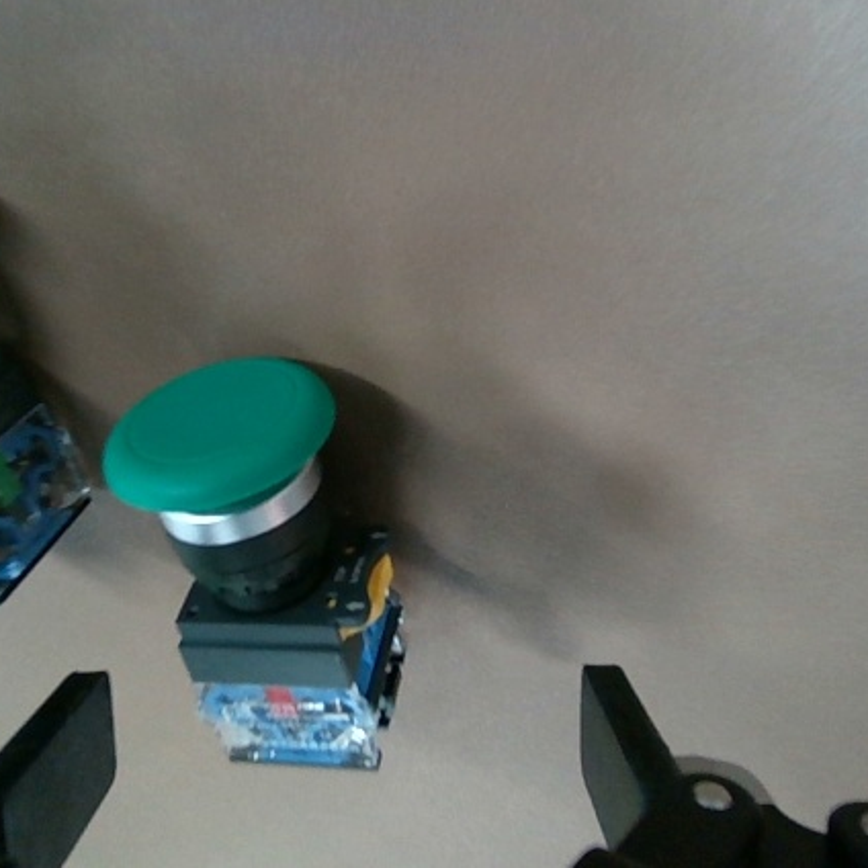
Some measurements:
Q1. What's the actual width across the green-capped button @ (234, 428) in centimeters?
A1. I'd put it at 3.8 cm.

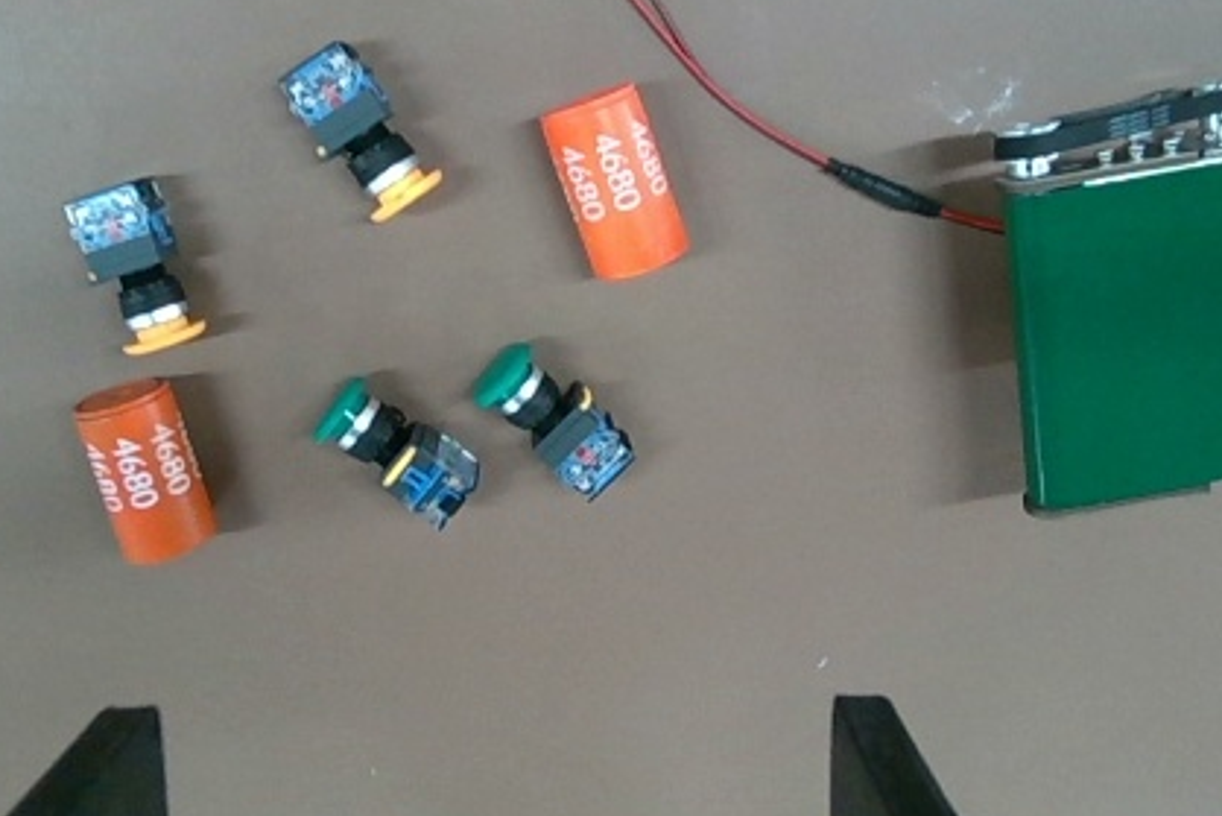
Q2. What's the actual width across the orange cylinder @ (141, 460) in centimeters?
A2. I'd put it at 4.6 cm.

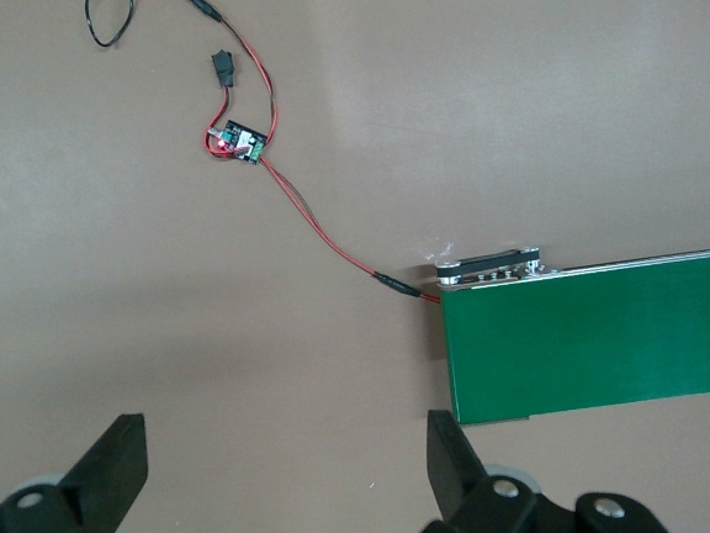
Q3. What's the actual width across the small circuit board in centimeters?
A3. I'd put it at 4.8 cm.

